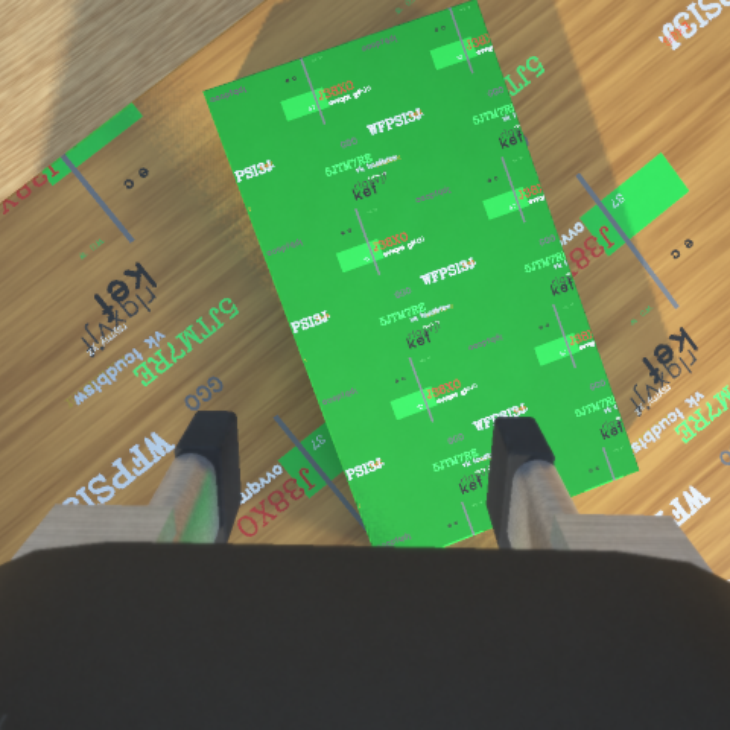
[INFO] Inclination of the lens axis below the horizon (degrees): 86
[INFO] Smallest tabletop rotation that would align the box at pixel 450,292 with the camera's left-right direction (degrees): 70
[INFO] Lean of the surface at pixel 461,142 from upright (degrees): 90
